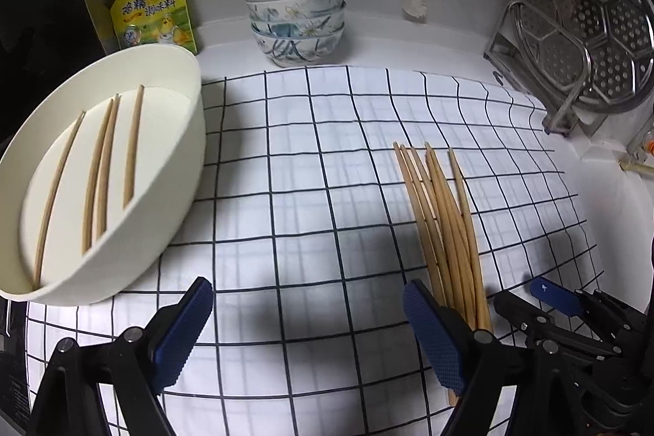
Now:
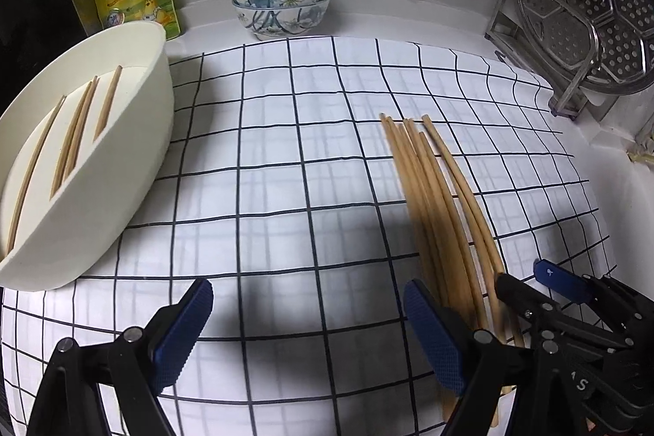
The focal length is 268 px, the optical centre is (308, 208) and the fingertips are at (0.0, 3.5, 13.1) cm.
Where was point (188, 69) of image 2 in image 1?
[211, 92]
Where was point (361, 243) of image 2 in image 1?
[380, 258]
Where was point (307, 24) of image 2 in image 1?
[323, 53]
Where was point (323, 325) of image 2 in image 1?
[350, 327]
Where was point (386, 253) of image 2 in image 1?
[400, 266]
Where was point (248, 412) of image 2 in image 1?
[289, 404]
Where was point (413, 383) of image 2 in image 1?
[424, 374]
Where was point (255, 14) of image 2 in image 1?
[275, 42]
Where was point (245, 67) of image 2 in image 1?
[267, 94]
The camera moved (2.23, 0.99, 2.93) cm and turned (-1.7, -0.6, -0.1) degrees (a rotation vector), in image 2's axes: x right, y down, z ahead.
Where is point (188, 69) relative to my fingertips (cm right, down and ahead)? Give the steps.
Same point in image 1: (211, 92)
Lens distortion: too large to triangulate
Depth ≈ 24.0 cm
Right of the camera ≈ -13.0 cm
Down from the camera ≈ -15.1 cm
From the fingertips = (right, down, depth) − fingertips = (-13.0, -15.1, 24.0) − (0.0, 3.5, 13.1) = (-13.0, -18.6, 10.9) cm
Between the fingers? no
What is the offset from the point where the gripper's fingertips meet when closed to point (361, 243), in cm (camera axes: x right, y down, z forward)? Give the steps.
Same point in image 1: (380, 258)
Lens distortion: small
With the camera's turn undone = (380, 258) rotated by (1.7, 0.6, 0.1) degrees = (383, 250)
Shift in x = 383 − 361 = 22 px
Pixels from centre = 383 − 308 = 75 px
Depth = (focal length × move right − pixels from centre × move ahead) ÷ shift = (268 × 2.23 − 75 × 2.93) ÷ 22 = (597.64 − 219.75) ÷ 22 = 377.89 ÷ 22 = 17.2 cm
Right of the camera = (x − centre x) × depth ÷ focal length = (361 − 308) × 17.2 ÷ 268 = 3.4 cm
Down from the camera = (y − centre y) × depth ÷ focal length = (243 − 208) × 17.2 ÷ 268 = 2.2 cm
From the fingertips = (right, down, depth) − fingertips = (3.4, 2.2, 17.2) − (0.0, 3.5, 13.1) = (3.4, -1.3, 4.1) cm
Between the fingers? no
